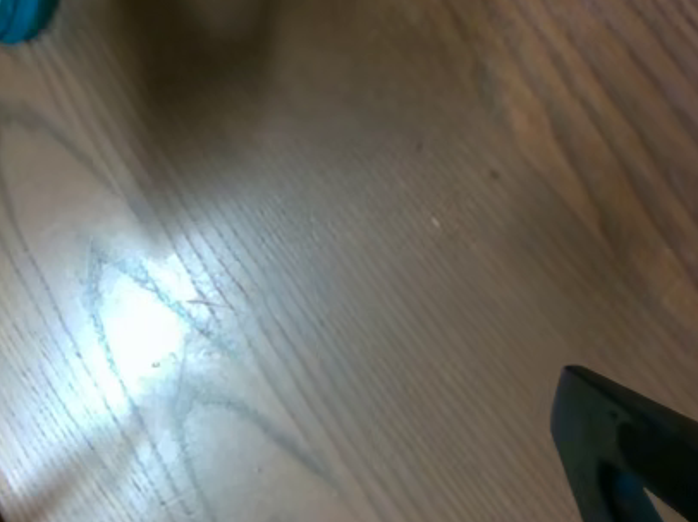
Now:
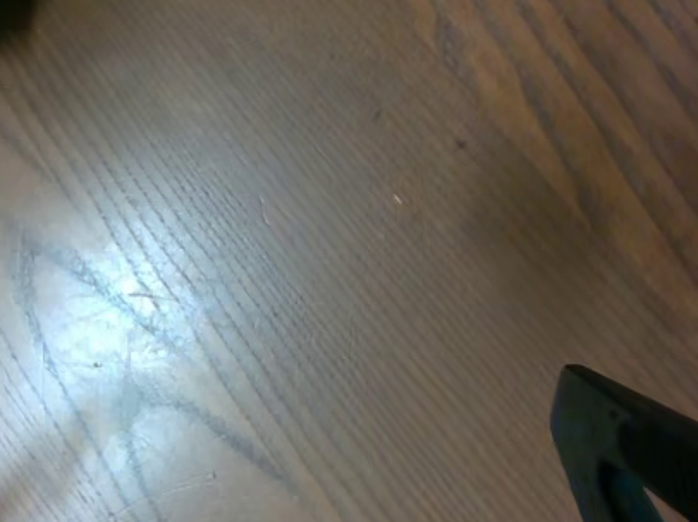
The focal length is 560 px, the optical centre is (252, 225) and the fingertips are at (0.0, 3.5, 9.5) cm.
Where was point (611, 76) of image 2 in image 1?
[632, 118]
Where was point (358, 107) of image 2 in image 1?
[402, 139]
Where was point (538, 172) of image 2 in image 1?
[565, 201]
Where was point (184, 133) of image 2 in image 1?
[243, 158]
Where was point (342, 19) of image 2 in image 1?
[390, 61]
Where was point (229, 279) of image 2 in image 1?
[280, 289]
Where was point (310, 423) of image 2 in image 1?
[350, 423]
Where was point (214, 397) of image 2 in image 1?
[262, 397]
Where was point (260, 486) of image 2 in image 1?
[302, 481]
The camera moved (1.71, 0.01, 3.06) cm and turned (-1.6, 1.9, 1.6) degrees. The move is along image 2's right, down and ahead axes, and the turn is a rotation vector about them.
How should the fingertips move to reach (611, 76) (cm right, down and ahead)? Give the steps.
Match in image 1: (632, 118)
Lens distortion: small
Corrected for the turn = (632, 118) rotated by (1.6, -1.9, -1.6) degrees = (604, 94)
Disparity in y = 94 - 76 = 18 px
Pixels from centre = 94 - 225 = -131 px
Depth = (focal length · move down - pixels from centre · move ahead) / disparity = (560 · 0.01 - (-131) · 3.06) / 18 = (5.6 - (-400.86)) / 18 = 406.46 / 18 = 22.6 cm
Right of the camera = (x - centre x) · depth / focal length = (611 - 252) · 22.6 / 560 = 14.5 cm
Down from the camera = (y - centre y) · depth / focal length = (76 - 225) · 22.6 / 560 = -6.0 cm
Offset = (right, down, depth) - fingertips = (14.5, -6.0, 22.6) - (0.0, 3.5, 9.5) = (14.5, -9.5, 13.1) cm
Between the fingers? no
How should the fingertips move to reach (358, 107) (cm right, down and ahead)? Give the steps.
Match in image 1: (402, 139)
Lens distortion: small
Corrected for the turn = (402, 139) rotated by (1.6, -1.9, -1.6) degrees = (380, 120)
Disparity in x = 380 - 358 = 22 px
Pixels from centre = 380 - 252 = 128 px
Depth = (focal length · move right - pixels from centre · move ahead) / disparity = (560 · 1.71 - 128 · 3.06) / 22 = (957.6 - 391.68) / 22 = 565.92 / 22 = 25.7 cm
Right of the camera = (x - centre x) · depth / focal length = (358 - 252) · 25.7 / 560 = 4.9 cm
Down from the camera = (y - centre y) · depth / focal length = (107 - 225) · 25.7 / 560 = -5.4 cm
Offset = (right, down, depth) - fingertips = (4.9, -5.4, 25.7) - (0.0, 3.5, 9.5) = (4.9, -8.9, 16.2) cm
Between the fingers? no
